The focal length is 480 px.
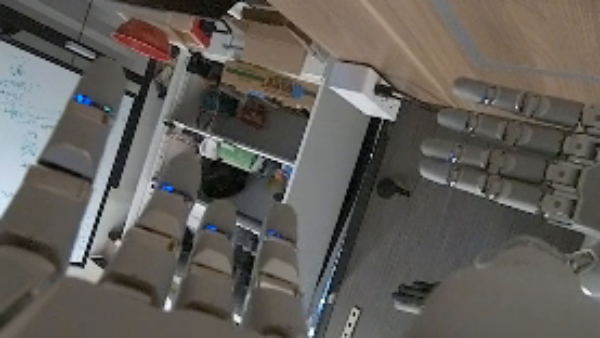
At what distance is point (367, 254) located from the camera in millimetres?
2057

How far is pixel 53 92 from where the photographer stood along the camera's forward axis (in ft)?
6.132

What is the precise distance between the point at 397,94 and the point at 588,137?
0.455 m

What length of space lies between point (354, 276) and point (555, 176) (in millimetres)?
1764

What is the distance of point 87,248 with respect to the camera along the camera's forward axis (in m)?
2.099

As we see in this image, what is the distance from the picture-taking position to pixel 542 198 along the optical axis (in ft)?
1.170

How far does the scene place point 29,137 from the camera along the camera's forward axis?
1829 mm

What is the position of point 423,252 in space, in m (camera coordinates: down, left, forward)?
(0.319, -0.501, 1.936)

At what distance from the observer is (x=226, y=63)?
6.840ft

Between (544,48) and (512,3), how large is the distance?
8.8 centimetres

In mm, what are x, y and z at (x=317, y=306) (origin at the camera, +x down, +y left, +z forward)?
(565, -76, 2079)

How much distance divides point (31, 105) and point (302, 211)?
43.12 inches

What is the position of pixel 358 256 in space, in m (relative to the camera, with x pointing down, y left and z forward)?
(0.360, -0.254, 2.074)

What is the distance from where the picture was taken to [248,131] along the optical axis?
2439mm

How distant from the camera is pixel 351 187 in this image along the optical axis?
2.140 metres

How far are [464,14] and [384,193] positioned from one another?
160.3 centimetres

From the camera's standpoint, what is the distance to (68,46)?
74.74 inches
